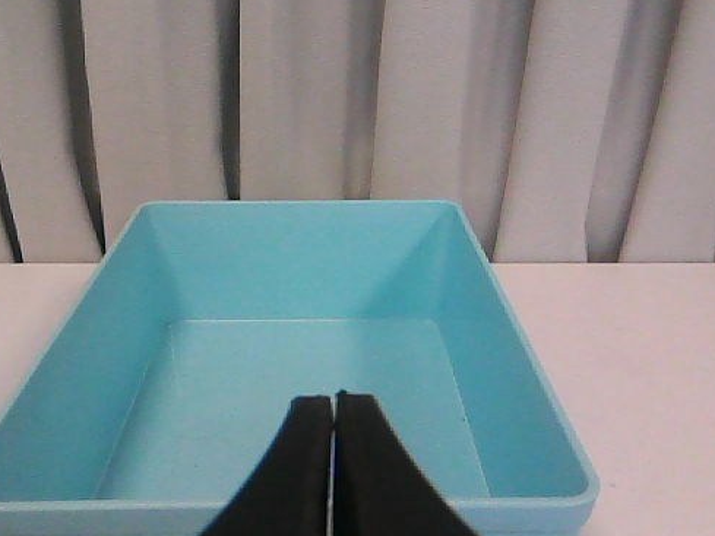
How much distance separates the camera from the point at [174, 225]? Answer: Around 0.535 m.
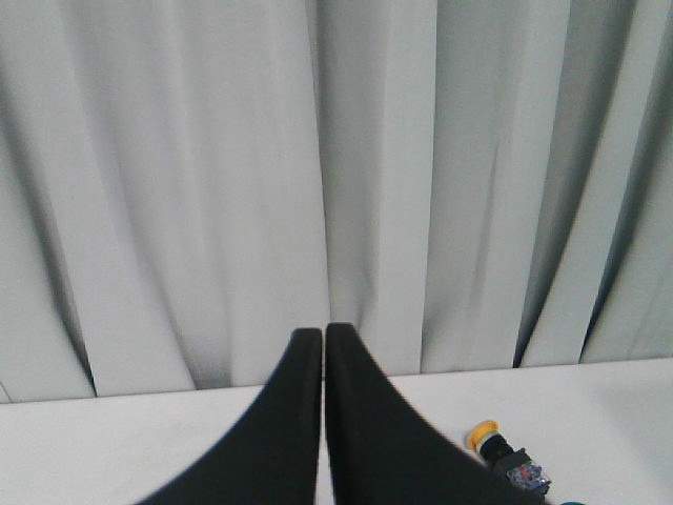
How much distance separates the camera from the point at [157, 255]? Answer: Around 0.552 m.
